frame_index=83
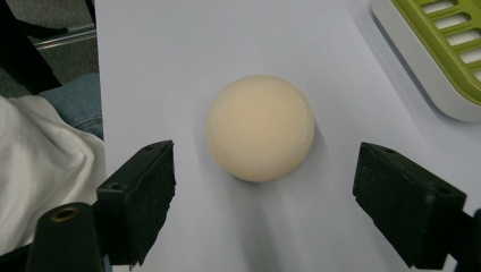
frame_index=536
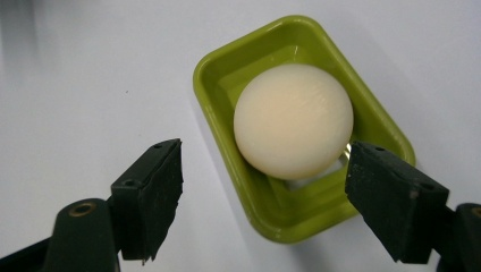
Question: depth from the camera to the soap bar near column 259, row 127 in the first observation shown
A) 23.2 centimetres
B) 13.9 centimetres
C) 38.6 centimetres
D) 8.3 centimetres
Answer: B

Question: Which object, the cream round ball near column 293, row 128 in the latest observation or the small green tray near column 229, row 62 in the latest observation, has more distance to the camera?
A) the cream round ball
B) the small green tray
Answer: B

